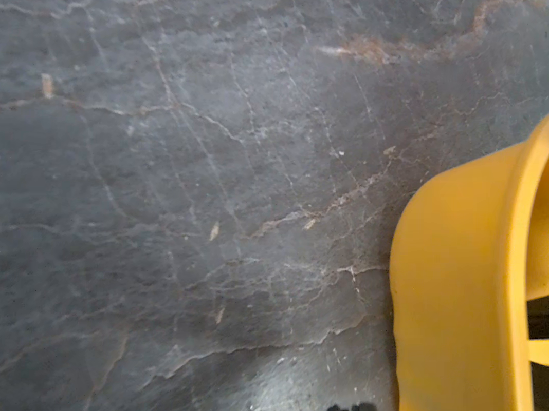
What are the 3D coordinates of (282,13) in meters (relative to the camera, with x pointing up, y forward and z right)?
(0.065, 0.131, 0.004)

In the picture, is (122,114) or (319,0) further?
(319,0)

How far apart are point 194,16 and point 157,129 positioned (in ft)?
0.121

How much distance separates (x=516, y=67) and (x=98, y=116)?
20.1 cm

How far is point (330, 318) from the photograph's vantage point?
126mm

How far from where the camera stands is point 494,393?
0.079m

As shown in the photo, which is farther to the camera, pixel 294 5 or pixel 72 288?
pixel 294 5

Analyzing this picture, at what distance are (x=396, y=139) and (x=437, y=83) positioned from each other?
3.8 centimetres

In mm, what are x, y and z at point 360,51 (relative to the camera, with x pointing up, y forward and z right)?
(59, 141, 36)

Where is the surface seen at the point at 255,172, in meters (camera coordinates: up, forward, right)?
(0.010, 0.122, -0.005)

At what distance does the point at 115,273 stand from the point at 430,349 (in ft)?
0.324

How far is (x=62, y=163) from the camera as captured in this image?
10.6cm

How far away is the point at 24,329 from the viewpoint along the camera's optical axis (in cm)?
10.0

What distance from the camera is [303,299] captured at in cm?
12.3

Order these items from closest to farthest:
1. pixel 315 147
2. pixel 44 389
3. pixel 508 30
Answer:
pixel 44 389 < pixel 315 147 < pixel 508 30

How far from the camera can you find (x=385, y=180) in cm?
14.0

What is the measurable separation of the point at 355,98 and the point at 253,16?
0.150 feet

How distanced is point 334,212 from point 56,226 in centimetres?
8.4

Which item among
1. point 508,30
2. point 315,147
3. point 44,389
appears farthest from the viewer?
point 508,30

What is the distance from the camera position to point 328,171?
13.1 cm

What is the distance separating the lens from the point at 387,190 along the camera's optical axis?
0.458 ft

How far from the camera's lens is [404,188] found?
0.143 meters
